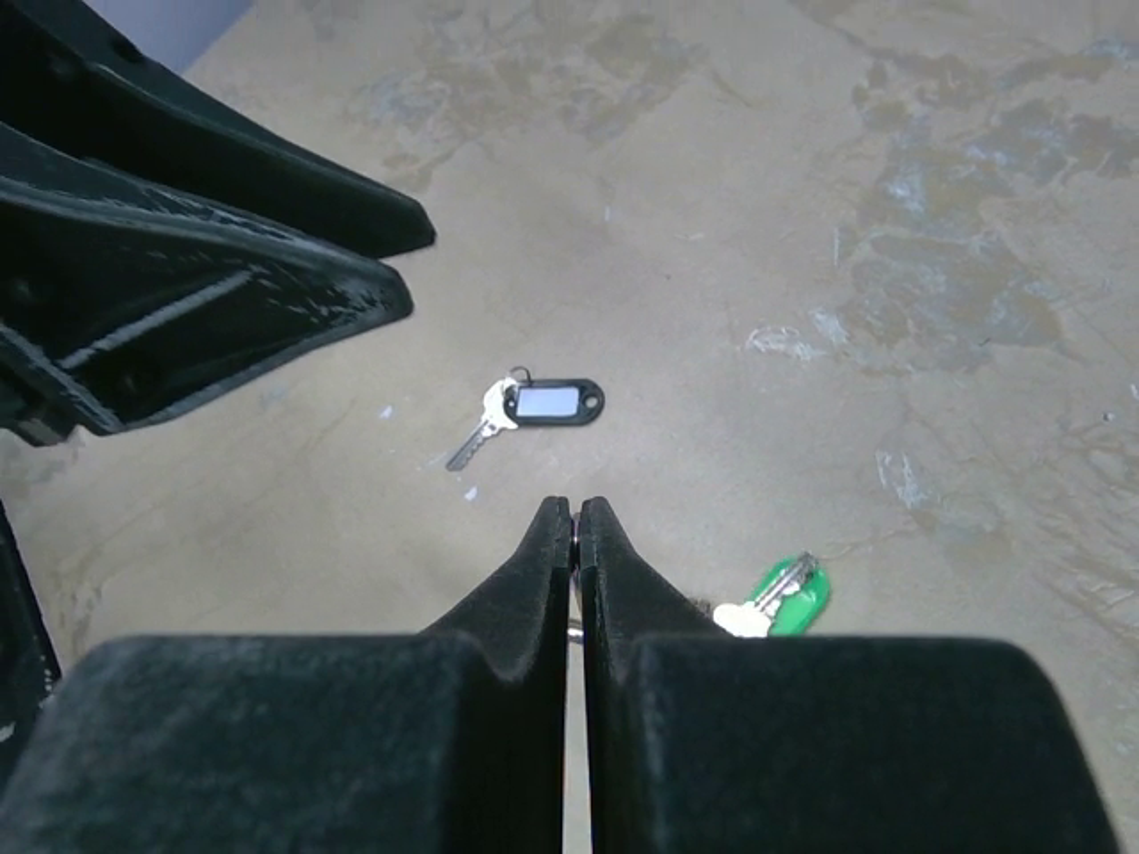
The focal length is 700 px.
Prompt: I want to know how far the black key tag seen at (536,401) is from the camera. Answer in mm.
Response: around 326mm

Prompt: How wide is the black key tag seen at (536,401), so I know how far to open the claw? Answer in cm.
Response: around 2.2cm

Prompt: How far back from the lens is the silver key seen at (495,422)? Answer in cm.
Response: around 33.2cm

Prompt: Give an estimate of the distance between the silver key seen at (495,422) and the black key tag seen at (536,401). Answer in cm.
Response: around 2.3cm

